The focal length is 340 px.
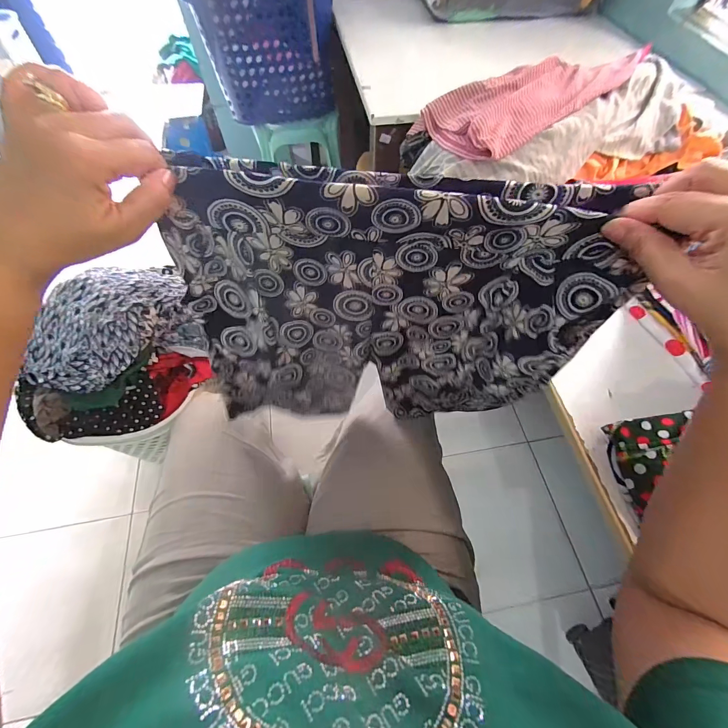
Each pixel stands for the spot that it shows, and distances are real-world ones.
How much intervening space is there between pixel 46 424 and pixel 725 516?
0.91 metres

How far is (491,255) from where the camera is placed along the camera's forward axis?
0.29 meters

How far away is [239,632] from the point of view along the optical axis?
0.23 m

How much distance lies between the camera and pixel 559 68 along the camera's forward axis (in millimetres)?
574

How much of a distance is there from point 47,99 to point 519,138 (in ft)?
1.90

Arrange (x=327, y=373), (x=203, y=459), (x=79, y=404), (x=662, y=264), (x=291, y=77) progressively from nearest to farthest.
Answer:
(x=662, y=264) → (x=327, y=373) → (x=203, y=459) → (x=79, y=404) → (x=291, y=77)

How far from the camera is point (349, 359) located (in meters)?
0.45

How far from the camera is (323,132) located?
47.92 inches

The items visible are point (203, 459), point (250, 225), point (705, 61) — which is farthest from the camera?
point (705, 61)

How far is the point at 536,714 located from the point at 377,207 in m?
0.34

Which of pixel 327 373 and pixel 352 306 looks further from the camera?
pixel 327 373

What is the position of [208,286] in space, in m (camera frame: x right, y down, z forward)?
(-0.163, -0.081, 0.360)

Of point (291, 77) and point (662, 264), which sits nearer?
point (662, 264)

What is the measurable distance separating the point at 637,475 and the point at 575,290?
20.3cm

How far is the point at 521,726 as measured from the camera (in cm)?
20.1

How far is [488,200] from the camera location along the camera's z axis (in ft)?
0.80

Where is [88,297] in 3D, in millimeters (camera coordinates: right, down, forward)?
(-506, -122, 630)

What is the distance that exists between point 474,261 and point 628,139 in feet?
1.71

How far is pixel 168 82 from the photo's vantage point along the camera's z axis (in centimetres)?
166.5

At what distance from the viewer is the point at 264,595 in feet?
0.84

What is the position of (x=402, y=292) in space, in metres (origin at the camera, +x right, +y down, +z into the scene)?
(0.039, -0.072, 0.348)

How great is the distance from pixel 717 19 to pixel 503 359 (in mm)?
1118

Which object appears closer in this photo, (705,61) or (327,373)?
(327,373)
